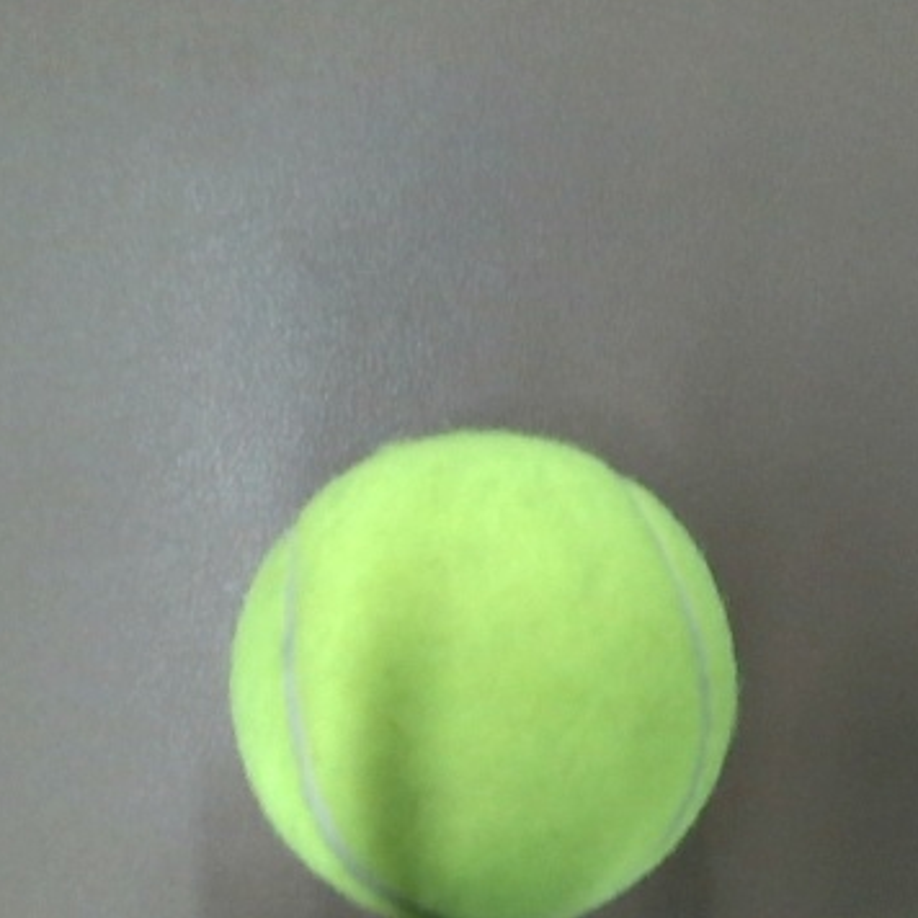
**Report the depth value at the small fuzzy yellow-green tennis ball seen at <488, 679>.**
12.8 centimetres

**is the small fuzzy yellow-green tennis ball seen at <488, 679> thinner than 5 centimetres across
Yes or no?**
no

